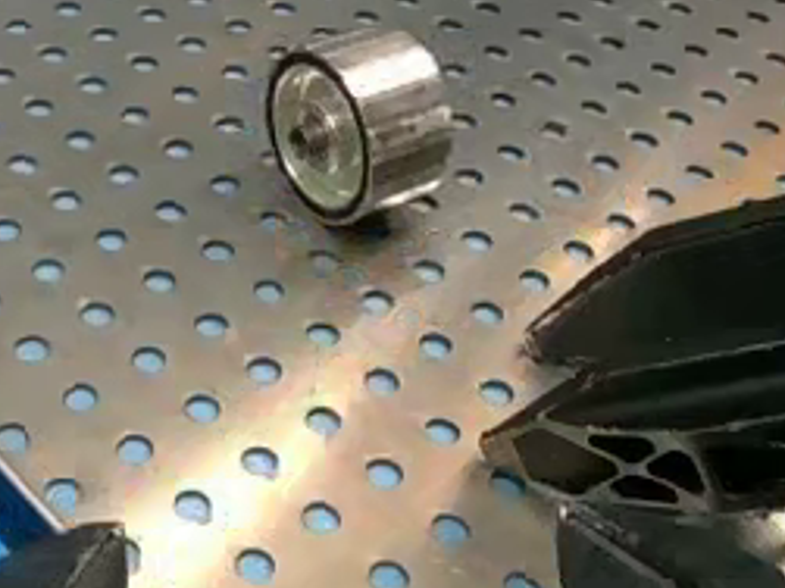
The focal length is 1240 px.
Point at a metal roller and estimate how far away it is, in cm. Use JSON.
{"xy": [361, 129], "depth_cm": 26.6}
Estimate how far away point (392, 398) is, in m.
0.25
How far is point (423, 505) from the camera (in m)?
0.23
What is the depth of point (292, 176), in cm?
29.3
